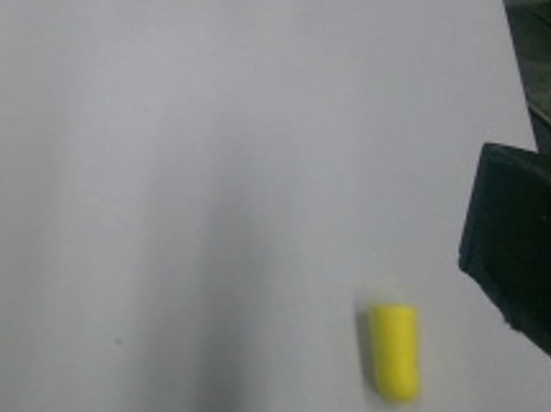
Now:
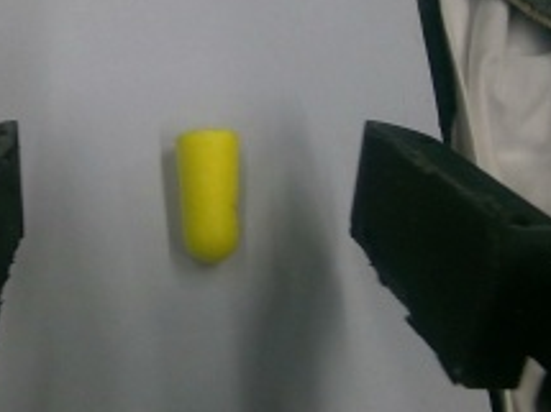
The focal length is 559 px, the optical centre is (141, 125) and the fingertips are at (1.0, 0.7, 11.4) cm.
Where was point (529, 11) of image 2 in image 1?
out of view
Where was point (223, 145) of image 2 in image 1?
[406, 316]
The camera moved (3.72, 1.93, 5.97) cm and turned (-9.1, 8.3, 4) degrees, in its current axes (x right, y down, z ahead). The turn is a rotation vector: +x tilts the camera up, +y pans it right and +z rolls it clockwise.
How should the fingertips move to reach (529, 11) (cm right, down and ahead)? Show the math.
Match in image 1: out of view, so can't triangulate
Estimated depth ≈ 23.0 cm
Right of the camera ≈ 16.2 cm
Down from the camera ≈ -4.8 cm
From the fingertips = (right, down, depth) − fingertips = (16.2, -4.8, 23.0) − (1.0, 0.7, 11.4) = (15.2, -5.5, 11.6) cm
Between the fingers? no
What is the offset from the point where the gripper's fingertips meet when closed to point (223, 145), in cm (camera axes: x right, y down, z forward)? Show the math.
Match in image 1: (406, 316)
Lens distortion: small
With the camera's turn undone = (406, 316) rotated by (9.1, -8.3, -4) degrees = (313, 199)
Disparity in x = 313 − 223 = 90 px
Pixels from centre = 313 − 141 = 172 px
Depth = (focal length × move right − pixels from centre × move ahead) / disparity = (559 × 3.72 − 172 × 5.97) / 90 = (2079.48 − 1026.84) / 90 = 1052.64 / 90 = 11.7 cm
Right of the camera = (x − centre x) × depth / focal length = (223 − 141) × 11.7 / 559 = 1.7 cm
Down from the camera = (y − centre y) × depth / focal length = (145 − 125) × 11.7 / 559 = 0.4 cm
From the fingertips = (right, down, depth) − fingertips = (1.7, 0.4, 11.7) − (1.0, 0.7, 11.4) = (0.7, -0.3, 0.3) cm
Between the fingers? yes
